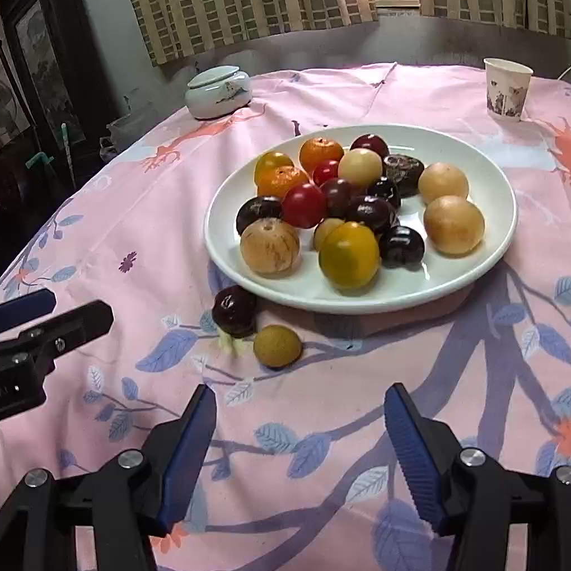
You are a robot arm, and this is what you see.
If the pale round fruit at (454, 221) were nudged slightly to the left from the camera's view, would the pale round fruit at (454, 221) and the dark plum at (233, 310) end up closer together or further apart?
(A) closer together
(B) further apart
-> (A) closer together
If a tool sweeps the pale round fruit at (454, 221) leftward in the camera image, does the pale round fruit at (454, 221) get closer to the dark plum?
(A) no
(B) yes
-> (B) yes
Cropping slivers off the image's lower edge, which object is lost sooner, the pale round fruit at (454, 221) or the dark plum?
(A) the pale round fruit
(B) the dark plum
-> (B) the dark plum
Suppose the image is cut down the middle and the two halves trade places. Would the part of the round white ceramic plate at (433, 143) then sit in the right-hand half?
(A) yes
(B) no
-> (B) no
